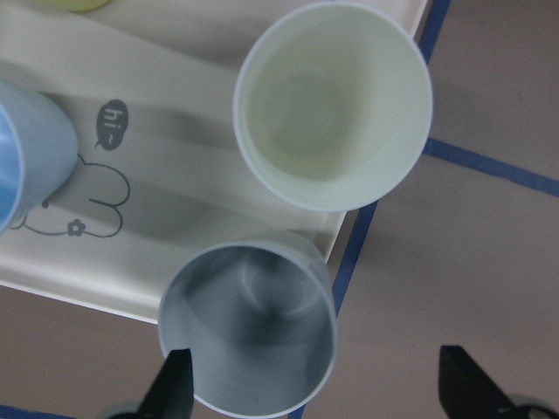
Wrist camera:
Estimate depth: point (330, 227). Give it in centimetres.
24.9
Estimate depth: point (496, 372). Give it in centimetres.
28.5
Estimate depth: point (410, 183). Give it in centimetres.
24.8
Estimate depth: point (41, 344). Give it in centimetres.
24.5
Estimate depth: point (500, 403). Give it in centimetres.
10.9
